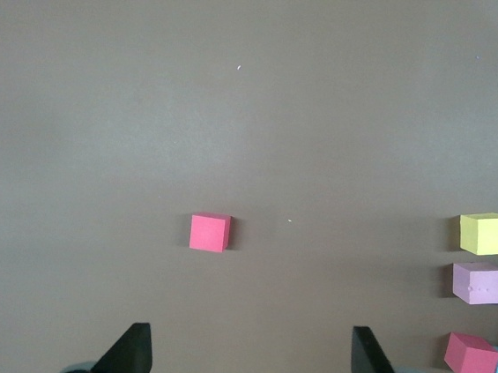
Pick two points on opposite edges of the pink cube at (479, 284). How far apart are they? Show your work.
Actual size ≈ 7.4 cm
Endpoints: (479, 263), (479, 303)
Size in pixels = 303 − 263 = 40 px
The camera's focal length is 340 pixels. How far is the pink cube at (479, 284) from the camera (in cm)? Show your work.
Distance = focal length × actual size ÷ size in pixels = 340 × 7.4 ÷ 40 = 62.9 cm
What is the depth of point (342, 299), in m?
0.66
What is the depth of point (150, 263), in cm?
67.0
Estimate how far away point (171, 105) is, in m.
0.63
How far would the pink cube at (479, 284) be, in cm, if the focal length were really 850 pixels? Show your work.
Distance = focal length × actual size ÷ size in pixels = 850 × 7.4 ÷ 40 = 157.2 cm
